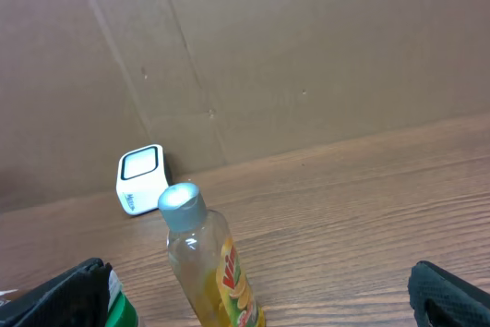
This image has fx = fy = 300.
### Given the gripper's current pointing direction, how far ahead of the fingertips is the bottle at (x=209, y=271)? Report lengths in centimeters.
9.7 cm.

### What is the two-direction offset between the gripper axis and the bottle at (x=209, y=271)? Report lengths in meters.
0.044 m to the left and 0.092 m down.

